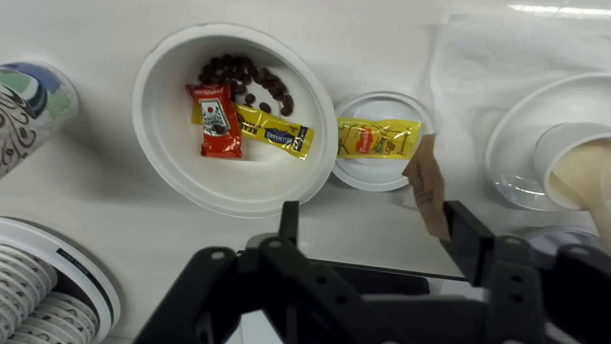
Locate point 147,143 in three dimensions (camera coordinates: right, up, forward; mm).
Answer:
(-117, 22, 256)

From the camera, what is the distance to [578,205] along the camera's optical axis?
0.814 ft

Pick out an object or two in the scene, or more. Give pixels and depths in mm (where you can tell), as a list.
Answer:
- white bowl (259, 184): 299 mm
- yellow packet (380, 138): 281 mm
- brown sachet (426, 188)
- small white dish (380, 177): 300 mm

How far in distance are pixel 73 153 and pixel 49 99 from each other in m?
0.08

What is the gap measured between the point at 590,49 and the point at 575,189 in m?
0.10

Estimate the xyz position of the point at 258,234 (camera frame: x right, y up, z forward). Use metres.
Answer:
(-0.052, -0.064, 0.373)

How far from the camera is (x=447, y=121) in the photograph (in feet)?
0.91

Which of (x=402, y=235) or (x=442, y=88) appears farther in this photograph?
(x=402, y=235)

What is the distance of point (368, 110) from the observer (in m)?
0.28

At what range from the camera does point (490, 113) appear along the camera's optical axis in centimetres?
27.0

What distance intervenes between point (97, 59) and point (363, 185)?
0.25 m

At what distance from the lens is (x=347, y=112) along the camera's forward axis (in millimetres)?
278

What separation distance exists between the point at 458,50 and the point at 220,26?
0.541 ft

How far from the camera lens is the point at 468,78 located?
25.9cm

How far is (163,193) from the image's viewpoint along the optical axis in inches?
14.22

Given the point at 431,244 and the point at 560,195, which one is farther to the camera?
the point at 431,244

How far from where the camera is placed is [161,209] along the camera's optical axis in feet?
1.23

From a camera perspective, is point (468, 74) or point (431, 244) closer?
point (468, 74)
